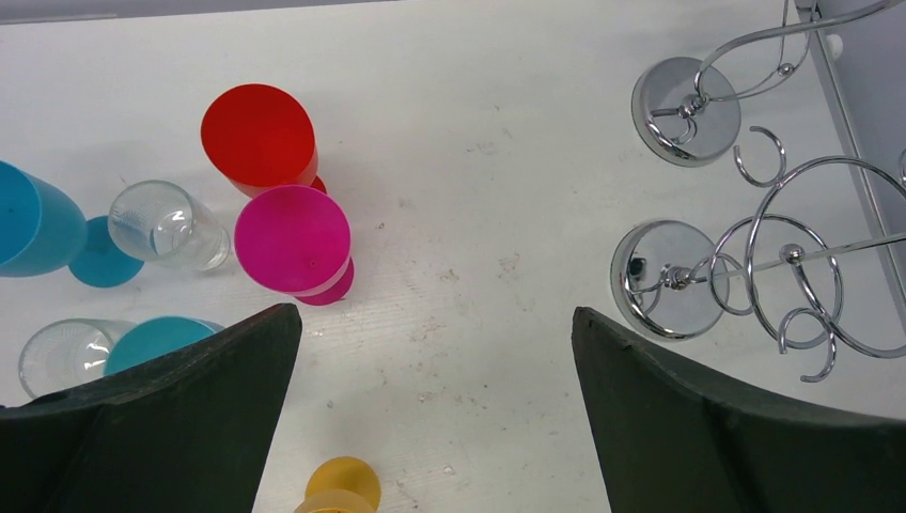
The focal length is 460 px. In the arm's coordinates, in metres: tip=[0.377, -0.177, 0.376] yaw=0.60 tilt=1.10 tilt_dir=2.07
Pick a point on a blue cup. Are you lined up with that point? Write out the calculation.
Blue cup: at (42, 219)
Spot straight below the gripper: (387, 344)
Offset right in the picture ≈ -0.248 m
Offset up in the picture ≈ 0.078 m
Picture right, in the arm's axes = (cos(yaw), sin(yaw)) = (cos(0.60), sin(0.60)) = (0.825, 0.565)
Picture up, in the arm's axes = (-sin(yaw), cos(yaw)) = (-0.565, 0.825)
Move = offset right · picture right + offset up · picture up = -0.248 · (0.825, 0.565) + 0.078 · (-0.565, 0.825) = (-0.249, -0.076) m
New position = tip + move = (0.377, -0.177) + (-0.249, -0.076) = (0.128, -0.253) m
Distance to move = √((-0.249)² + (-0.076)²) = 0.260 m
Lined up (within 0.02 m)? 0.260 ≥ 0.02, so no
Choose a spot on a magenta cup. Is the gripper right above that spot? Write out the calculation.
Magenta cup: at (294, 234)
Spot straight below the gripper: (387, 344)
Offset right in the picture ≈ -0.078 m
Offset up in the picture ≈ 0.075 m
Picture right, in the arm's axes = (cos(yaw), sin(yaw)) = (cos(0.60), sin(0.60)) = (0.825, 0.565)
Picture up, in the arm's axes = (-sin(yaw), cos(yaw)) = (-0.565, 0.825)
Move = offset right · picture right + offset up · picture up = -0.078 · (0.825, 0.565) + 0.075 · (-0.565, 0.825) = (-0.107, 0.018) m
New position = tip + move = (0.377, -0.177) + (-0.107, 0.018) = (0.270, -0.159) m
Distance to move = √((-0.107)² + 0.018²) = 0.109 m
Lined up (within 0.02 m)? 0.109 ≥ 0.02, so no
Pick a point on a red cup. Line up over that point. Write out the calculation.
Red cup: at (255, 123)
Spot straight below the gripper: (387, 344)
Offset right in the picture ≈ -0.112 m
Offset up in the picture ≈ 0.160 m
Picture right, in the arm's axes = (cos(yaw), sin(yaw)) = (cos(0.60), sin(0.60)) = (0.825, 0.565)
Picture up, in the arm's axes = (-sin(yaw), cos(yaw)) = (-0.565, 0.825)
Move = offset right · picture right + offset up · picture up = -0.112 · (0.825, 0.565) + 0.160 · (-0.565, 0.825) = (-0.183, 0.069) m
New position = tip + move = (0.377, -0.177) + (-0.183, 0.069) = (0.194, -0.108) m
Distance to move = √((-0.183)² + 0.069²) = 0.196 m
Lined up to begin with (within 0.02 m)? 0.196 ≥ 0.02, so no
